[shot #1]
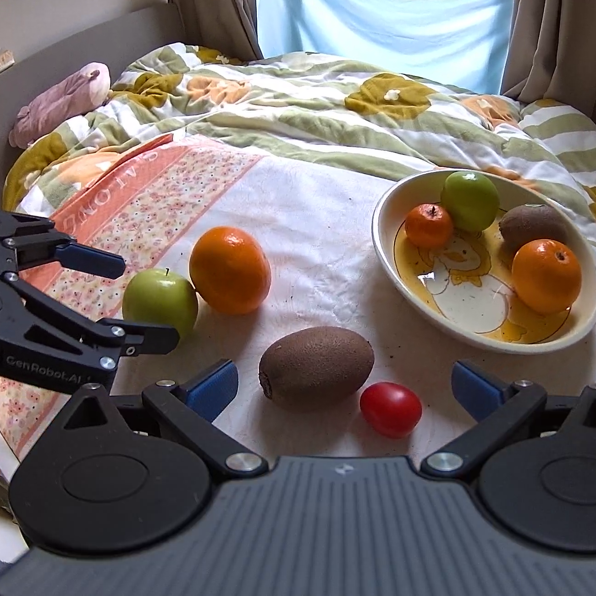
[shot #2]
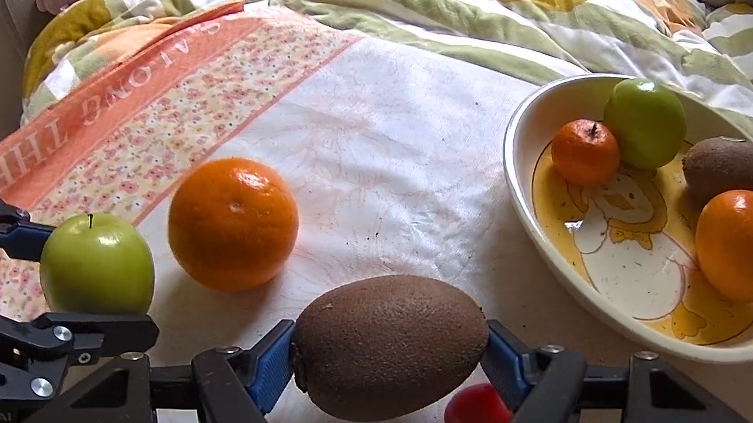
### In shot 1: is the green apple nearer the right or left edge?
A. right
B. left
A

